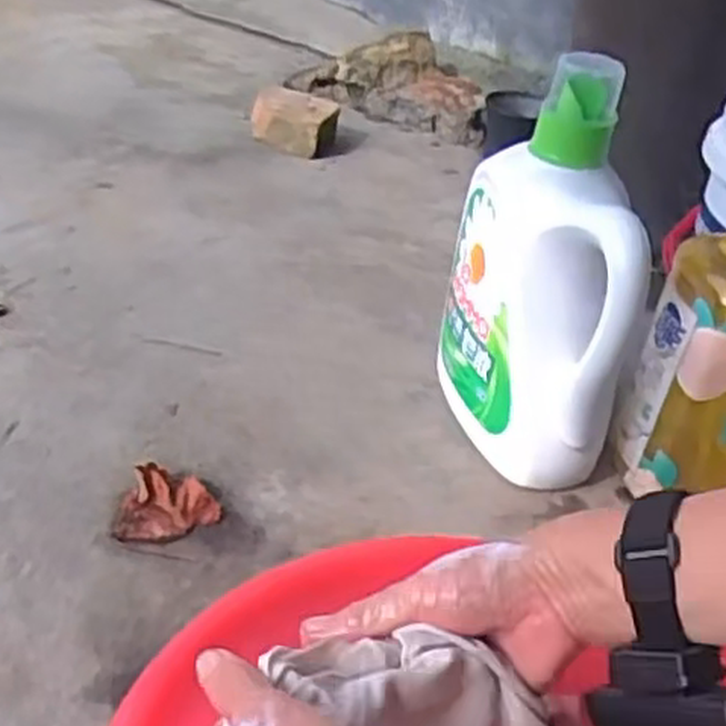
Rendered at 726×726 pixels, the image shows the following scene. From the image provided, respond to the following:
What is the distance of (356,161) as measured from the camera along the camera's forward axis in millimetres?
1373

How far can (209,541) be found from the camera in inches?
27.46

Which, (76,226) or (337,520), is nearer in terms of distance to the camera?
(337,520)

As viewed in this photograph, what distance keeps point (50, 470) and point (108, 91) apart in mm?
889

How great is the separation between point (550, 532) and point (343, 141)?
108.9cm

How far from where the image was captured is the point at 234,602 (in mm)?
491

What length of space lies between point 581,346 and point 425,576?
13.44 inches

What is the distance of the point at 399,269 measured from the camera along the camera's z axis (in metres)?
1.121

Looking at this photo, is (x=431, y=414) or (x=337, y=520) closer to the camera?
(x=337, y=520)

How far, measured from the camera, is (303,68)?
5.443ft

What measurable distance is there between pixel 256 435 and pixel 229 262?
1.056 feet

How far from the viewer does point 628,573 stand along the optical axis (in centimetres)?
39.9

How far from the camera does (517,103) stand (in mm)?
1456

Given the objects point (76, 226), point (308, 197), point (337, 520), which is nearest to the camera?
point (337, 520)

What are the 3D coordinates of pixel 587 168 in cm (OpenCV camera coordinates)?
(17.0, -14.6, 74.5)

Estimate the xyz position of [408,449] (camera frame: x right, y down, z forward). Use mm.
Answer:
(39, 74, 822)

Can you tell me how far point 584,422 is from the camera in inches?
29.77

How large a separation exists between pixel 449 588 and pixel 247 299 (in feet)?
2.010

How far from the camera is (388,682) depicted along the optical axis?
41.0 centimetres

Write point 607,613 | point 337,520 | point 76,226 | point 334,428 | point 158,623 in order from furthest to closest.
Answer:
point 76,226 → point 334,428 → point 337,520 → point 158,623 → point 607,613

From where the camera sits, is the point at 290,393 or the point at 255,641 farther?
the point at 290,393

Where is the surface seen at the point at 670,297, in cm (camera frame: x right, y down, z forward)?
(24.0, -5.0, 76.4)

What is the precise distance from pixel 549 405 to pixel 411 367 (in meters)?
0.200
